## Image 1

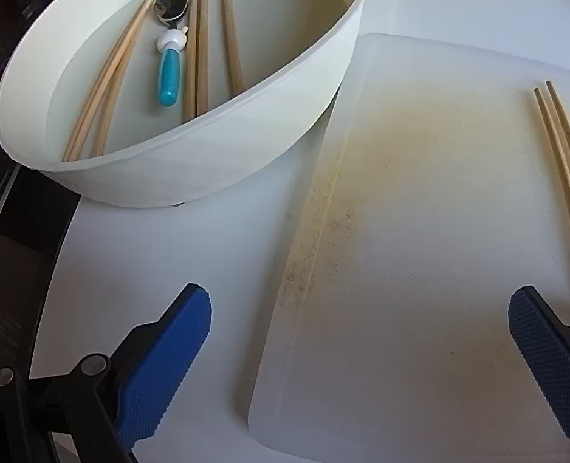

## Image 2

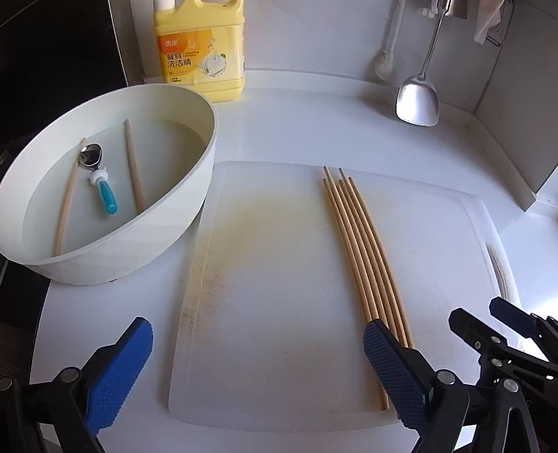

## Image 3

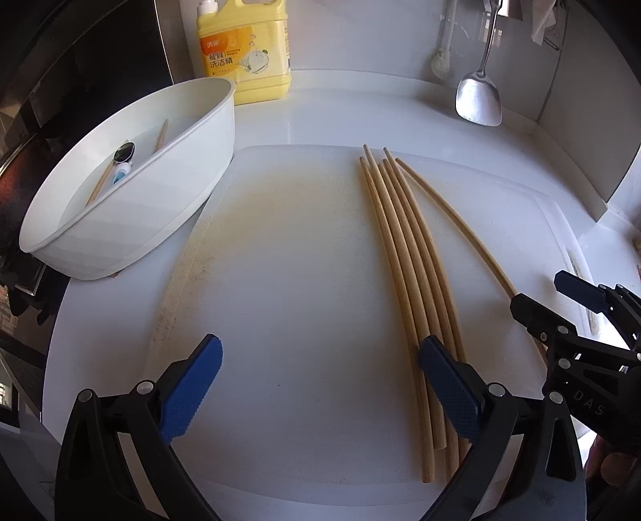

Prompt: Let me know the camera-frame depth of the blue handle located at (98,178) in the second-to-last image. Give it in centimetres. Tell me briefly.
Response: Maybe 24.1 cm.

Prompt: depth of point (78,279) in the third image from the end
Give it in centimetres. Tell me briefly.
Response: Roughly 21.9 cm from the viewpoint.

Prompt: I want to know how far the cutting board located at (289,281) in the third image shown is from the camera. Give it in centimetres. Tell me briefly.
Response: Estimated at 14.2 cm.

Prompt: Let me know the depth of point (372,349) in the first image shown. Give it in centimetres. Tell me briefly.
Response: That's 16.2 cm.

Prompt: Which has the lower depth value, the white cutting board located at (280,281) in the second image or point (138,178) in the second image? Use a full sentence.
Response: Pretty sure it's the white cutting board located at (280,281) in the second image.

